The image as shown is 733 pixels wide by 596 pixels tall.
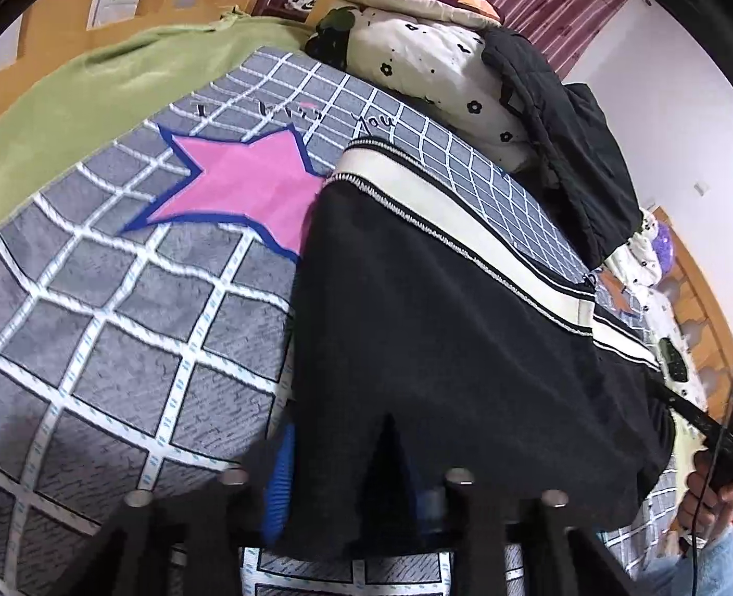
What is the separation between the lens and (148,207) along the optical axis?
134 mm

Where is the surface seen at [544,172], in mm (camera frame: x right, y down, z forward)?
(330, -240, 495)

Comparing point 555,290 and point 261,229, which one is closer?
point 261,229

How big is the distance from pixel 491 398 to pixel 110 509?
17.8cm

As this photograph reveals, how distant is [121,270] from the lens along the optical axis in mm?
108

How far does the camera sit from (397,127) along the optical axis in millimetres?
373

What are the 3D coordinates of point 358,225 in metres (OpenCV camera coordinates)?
(-0.004, -0.041, 0.179)

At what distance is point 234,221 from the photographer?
0.157 meters

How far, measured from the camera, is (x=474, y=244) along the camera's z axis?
22.5cm

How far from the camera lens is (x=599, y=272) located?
22.80 inches

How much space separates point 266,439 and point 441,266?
0.142m

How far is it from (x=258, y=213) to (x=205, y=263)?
0.051m

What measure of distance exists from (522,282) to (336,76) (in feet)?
1.097

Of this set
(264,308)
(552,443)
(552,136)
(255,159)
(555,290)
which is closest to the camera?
(264,308)

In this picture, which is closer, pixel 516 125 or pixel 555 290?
pixel 555 290

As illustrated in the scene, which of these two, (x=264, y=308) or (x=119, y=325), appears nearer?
(x=119, y=325)

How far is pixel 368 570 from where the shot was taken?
0.277 feet

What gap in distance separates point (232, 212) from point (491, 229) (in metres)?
0.189

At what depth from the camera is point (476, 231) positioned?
230 millimetres

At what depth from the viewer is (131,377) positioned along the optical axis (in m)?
0.089

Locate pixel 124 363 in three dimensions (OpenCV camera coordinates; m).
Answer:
(-0.087, 0.021, 0.090)

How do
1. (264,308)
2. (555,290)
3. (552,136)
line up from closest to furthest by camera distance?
(264,308) → (555,290) → (552,136)

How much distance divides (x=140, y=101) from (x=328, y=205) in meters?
0.208
